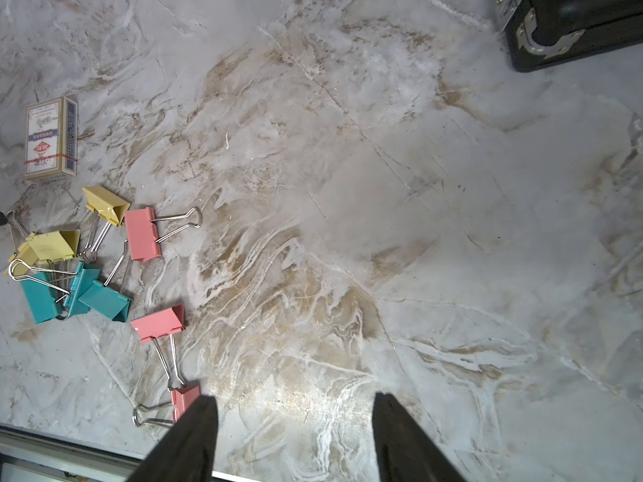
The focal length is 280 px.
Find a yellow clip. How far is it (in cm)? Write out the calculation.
Pixel: (55, 247)
Opposite edges: (33, 249), (78, 243)
Apparent size = √((78 - 33)² + (249 - 243)²) = 45 px
Physical size ≈ 5.1 cm
Depth = focal length × physical size / apparent size = 280 × 5.1 / 45 = 31.7 cm
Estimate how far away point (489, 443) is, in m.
0.217
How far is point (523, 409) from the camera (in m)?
0.213
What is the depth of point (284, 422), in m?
0.256
